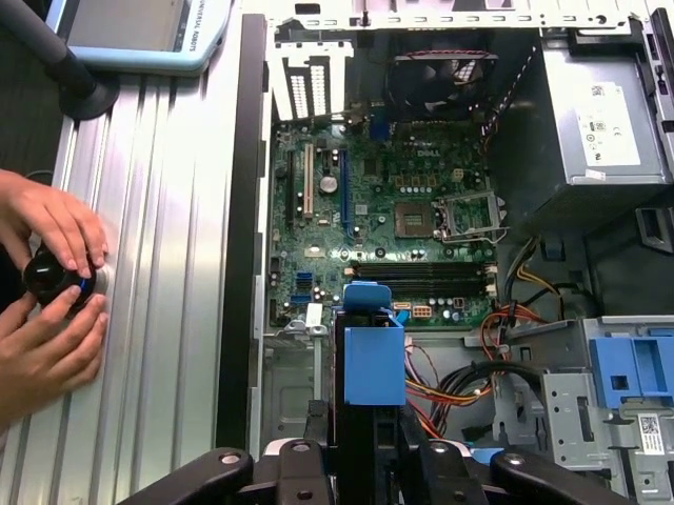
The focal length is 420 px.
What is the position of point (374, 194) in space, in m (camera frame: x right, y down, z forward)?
(0.042, -0.073, 0.473)

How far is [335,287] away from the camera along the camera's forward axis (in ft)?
1.454

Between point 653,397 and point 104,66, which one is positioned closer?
point 653,397

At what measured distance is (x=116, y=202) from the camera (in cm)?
49.0

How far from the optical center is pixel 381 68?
39.3 cm

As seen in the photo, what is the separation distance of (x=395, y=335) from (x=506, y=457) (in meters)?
0.044

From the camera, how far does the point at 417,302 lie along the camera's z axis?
0.437 meters

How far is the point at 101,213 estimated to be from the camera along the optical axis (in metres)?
0.486

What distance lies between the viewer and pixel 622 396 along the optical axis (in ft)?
0.883

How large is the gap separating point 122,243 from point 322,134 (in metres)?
0.265

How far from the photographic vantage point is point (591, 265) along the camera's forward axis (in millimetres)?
454

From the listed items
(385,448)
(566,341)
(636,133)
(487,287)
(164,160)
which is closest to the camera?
(385,448)

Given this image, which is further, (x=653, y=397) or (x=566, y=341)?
(x=566, y=341)

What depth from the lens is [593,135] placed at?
0.334 metres

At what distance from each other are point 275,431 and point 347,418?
324mm

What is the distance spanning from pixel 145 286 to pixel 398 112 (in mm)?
336

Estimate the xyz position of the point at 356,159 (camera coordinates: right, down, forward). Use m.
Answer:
(0.023, -0.115, 0.486)

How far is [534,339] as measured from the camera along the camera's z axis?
0.360 m

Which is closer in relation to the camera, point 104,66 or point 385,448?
point 385,448

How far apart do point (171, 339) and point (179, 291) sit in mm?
52

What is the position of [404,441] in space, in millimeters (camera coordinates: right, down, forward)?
(20, 53, 120)

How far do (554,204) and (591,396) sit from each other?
0.163m

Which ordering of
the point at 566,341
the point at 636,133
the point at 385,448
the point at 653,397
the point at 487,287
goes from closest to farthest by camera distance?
the point at 385,448
the point at 653,397
the point at 566,341
the point at 636,133
the point at 487,287
